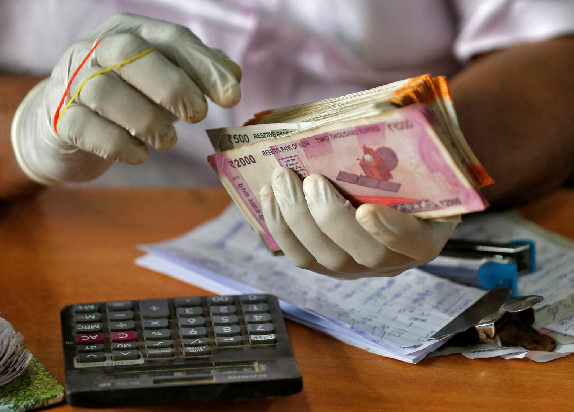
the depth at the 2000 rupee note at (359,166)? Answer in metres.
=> 0.48
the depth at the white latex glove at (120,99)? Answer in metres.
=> 0.53
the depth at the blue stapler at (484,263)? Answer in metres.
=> 0.58
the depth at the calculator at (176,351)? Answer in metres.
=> 0.49
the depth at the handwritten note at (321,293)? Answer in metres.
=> 0.59
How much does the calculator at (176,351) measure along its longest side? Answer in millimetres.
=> 131
